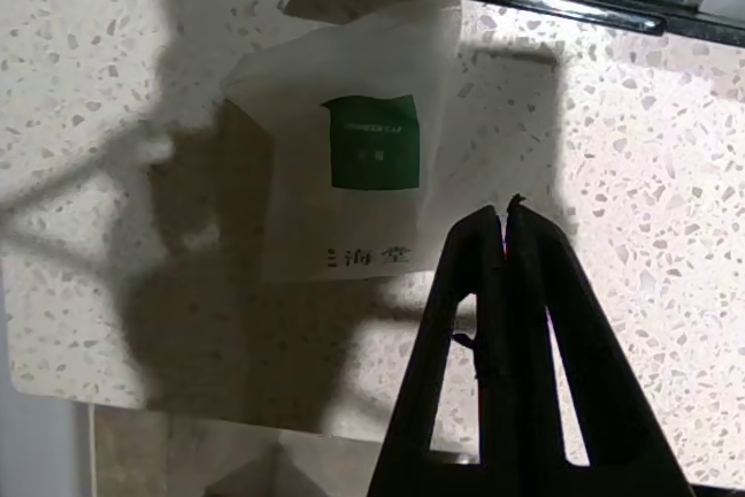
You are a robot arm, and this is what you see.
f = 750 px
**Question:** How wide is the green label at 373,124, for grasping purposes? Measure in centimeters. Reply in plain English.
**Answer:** The green label at 373,124 is roughly 2.6 centimeters across.

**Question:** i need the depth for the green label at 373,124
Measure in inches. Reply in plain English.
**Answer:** From the viewpoint of this photo, the green label at 373,124 is 8.2 inches away.

